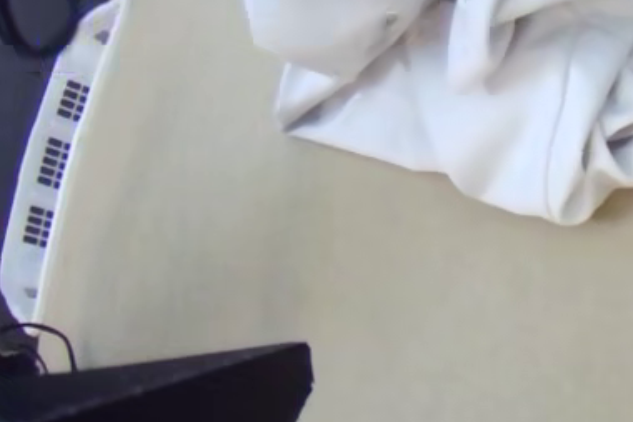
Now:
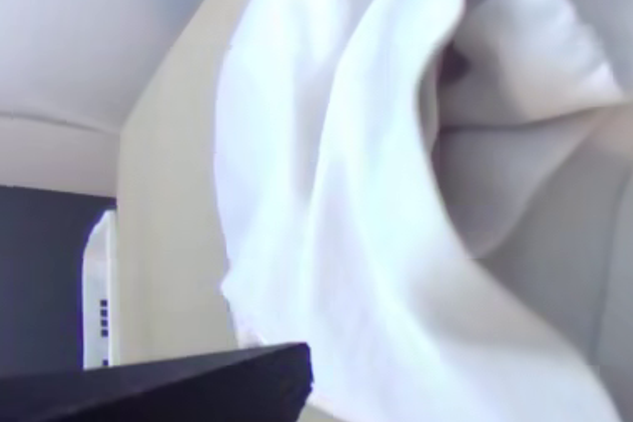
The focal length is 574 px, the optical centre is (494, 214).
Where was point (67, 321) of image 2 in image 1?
[15, 95]
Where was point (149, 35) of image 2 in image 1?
out of view
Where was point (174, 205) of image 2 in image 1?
[229, 0]
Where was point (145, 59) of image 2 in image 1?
out of view
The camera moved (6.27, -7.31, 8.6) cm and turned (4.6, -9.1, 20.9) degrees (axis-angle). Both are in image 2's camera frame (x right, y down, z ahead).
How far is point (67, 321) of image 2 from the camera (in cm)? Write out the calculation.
Match in image 1: (15, 95)
Lens distortion: too large to triangulate
Depth ≈ 133.0 cm
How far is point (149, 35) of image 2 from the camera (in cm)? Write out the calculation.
Match in image 1: out of view, so can't triangulate
Depth ≈ 74.5 cm
